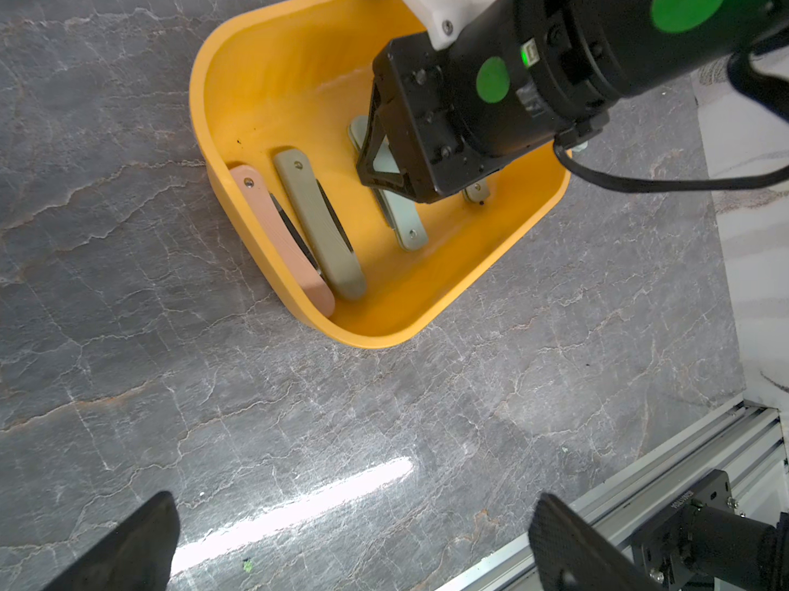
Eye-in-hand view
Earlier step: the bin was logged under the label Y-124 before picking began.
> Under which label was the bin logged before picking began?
Y-124
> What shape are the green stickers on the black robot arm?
The green stickers are round.
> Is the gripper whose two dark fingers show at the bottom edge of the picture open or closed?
The gripper is open, with its fingers spread well apart.
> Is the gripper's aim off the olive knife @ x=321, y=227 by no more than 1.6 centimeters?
no
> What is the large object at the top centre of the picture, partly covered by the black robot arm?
It is a yellow-orange bin with rounded corners.
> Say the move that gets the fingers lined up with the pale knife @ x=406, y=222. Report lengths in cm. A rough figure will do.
Getting the TCP in line with the pale knife @ x=406, y=222 takes 4 centimeters to the right and 2 centimeters up.
